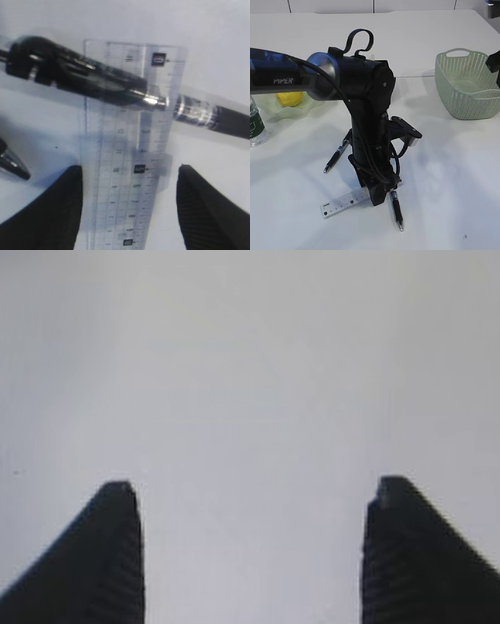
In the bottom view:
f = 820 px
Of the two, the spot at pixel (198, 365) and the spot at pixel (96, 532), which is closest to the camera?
The spot at pixel (96, 532) is in front.
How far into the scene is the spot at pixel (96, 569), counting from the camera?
Around 93 mm.
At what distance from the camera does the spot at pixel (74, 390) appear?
296 mm or so.
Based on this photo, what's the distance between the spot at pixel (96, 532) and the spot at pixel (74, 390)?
Straight line: 201 mm.
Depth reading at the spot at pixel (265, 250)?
It's roughly 299 mm from the lens.
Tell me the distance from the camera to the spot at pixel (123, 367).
The spot at pixel (123, 367) sits about 297 mm away.
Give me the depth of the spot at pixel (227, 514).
About 308 mm.
